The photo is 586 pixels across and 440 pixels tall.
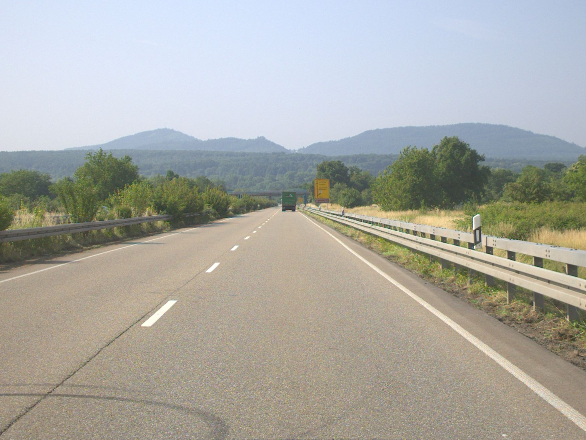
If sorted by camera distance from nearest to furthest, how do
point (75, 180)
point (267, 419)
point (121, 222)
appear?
point (267, 419) < point (75, 180) < point (121, 222)

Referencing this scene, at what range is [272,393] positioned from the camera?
991 centimetres

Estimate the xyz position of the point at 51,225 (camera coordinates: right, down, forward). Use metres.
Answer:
(-7.12, 0.16, 36.98)

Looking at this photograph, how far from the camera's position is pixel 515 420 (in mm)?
8839

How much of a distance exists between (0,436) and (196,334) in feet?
20.0

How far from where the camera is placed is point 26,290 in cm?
2114

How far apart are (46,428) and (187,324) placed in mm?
6827

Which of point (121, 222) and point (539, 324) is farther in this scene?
point (121, 222)

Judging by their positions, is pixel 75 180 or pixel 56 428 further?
pixel 75 180

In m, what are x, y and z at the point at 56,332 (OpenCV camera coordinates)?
(-2.71, 1.28, 14.41)

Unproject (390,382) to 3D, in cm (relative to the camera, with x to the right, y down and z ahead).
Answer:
(82, 137, 1059)

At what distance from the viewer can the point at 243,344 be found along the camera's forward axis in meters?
13.3

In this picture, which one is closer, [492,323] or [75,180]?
[492,323]

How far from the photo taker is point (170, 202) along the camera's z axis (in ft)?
246

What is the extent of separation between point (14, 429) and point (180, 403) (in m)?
1.54

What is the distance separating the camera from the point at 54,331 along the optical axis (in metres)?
14.6

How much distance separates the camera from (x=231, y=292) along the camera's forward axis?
2071 cm

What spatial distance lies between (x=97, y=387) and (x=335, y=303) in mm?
8840

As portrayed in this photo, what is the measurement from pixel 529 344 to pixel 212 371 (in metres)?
3.88

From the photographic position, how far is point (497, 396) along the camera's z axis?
390 inches

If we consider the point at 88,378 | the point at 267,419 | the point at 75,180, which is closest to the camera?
the point at 267,419

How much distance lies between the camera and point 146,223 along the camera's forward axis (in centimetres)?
6009

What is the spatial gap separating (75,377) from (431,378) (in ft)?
10.0
